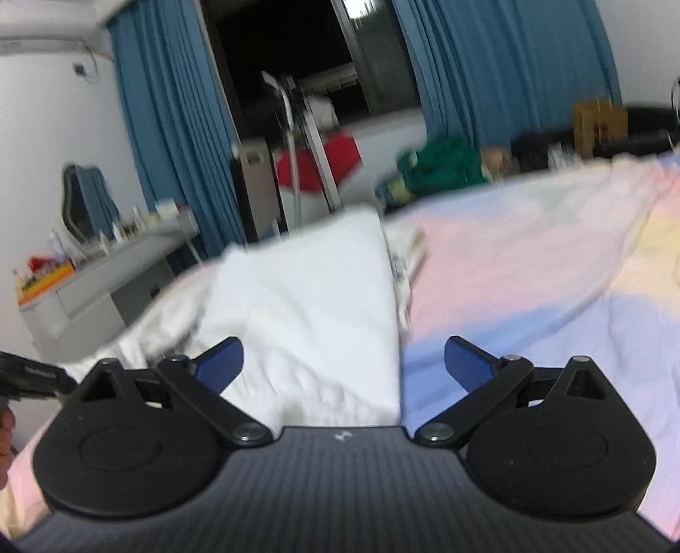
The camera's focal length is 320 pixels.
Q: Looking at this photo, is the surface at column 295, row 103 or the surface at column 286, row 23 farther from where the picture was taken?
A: surface at column 286, row 23
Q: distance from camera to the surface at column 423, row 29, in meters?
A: 1.27
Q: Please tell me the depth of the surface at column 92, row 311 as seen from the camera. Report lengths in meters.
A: 1.09
